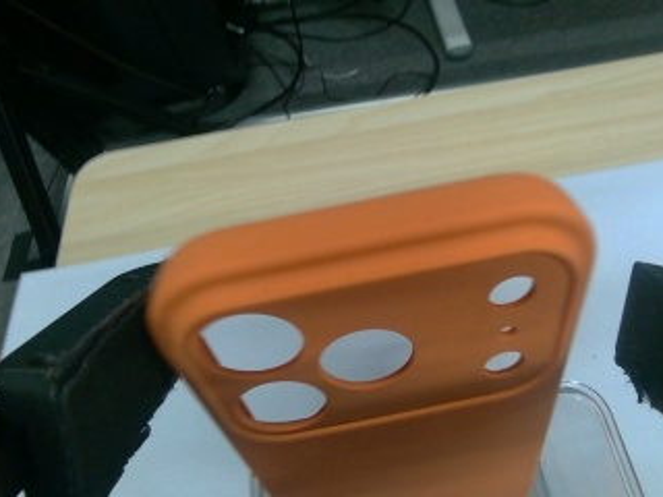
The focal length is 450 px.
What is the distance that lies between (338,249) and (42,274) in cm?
25.3

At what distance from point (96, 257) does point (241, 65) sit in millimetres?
1098

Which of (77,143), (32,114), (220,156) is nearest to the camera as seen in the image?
(220,156)

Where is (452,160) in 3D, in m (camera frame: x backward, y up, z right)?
(-0.281, 0.056, 0.077)

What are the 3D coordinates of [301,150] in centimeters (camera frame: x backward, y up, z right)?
(-30.7, 6.7, -2.0)

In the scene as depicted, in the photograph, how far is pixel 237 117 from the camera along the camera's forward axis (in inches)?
48.44

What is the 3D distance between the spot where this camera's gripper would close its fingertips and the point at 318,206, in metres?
0.176

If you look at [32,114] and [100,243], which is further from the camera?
[32,114]

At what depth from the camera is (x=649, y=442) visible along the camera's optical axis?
0.175 meters

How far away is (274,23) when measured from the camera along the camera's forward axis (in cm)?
136.6

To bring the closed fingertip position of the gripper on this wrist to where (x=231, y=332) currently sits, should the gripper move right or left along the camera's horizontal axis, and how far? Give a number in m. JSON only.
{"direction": "left", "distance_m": 0.068}

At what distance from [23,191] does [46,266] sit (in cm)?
17.3

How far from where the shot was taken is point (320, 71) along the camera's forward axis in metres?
1.260

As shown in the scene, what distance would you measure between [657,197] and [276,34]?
4.345ft

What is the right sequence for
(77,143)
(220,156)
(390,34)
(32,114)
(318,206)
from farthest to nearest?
(390,34)
(77,143)
(32,114)
(220,156)
(318,206)

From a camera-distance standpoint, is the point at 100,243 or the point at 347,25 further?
the point at 347,25

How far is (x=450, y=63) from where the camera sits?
1190mm

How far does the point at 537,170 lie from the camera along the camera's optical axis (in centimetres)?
26.7

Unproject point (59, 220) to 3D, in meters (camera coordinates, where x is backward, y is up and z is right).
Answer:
(-1.104, 0.066, -0.642)

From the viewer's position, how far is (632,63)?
29.1cm

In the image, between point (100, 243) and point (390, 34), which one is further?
point (390, 34)

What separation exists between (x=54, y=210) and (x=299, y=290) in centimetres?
124.7

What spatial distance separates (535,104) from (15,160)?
1054 mm

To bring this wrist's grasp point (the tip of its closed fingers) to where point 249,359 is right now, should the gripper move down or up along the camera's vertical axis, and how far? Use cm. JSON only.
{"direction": "down", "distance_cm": 4.6}

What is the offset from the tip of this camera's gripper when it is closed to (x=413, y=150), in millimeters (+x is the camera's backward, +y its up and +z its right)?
(-178, 72, 36)

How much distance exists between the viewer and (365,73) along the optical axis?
4.036 ft

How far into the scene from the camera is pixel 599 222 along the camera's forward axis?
0.725 ft
